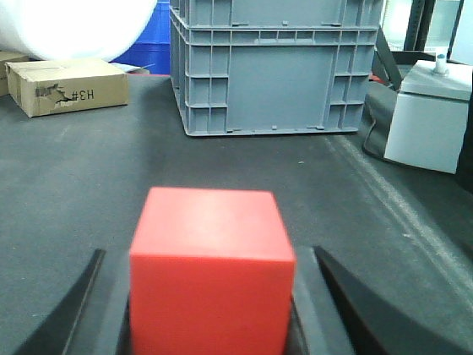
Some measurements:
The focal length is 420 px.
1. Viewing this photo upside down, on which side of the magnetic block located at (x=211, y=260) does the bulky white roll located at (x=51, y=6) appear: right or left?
Right
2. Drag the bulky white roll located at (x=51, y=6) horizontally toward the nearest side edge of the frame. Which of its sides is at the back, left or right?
Right
